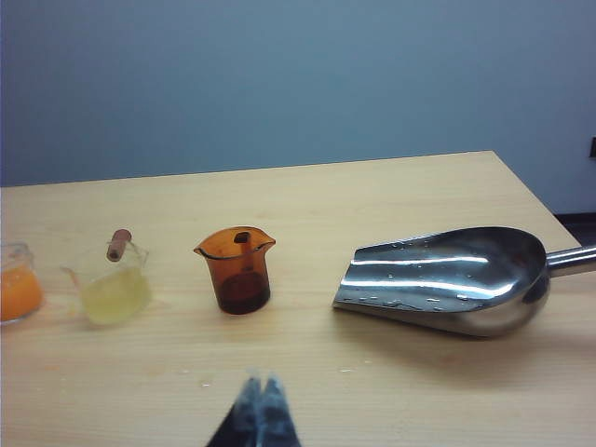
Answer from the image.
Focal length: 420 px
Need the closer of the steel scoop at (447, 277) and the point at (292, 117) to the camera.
the steel scoop at (447, 277)
